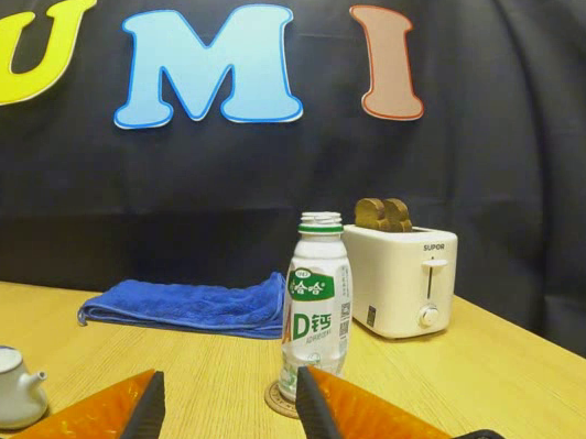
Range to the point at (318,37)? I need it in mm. 643
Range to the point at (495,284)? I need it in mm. 657
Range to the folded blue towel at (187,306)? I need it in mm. 524
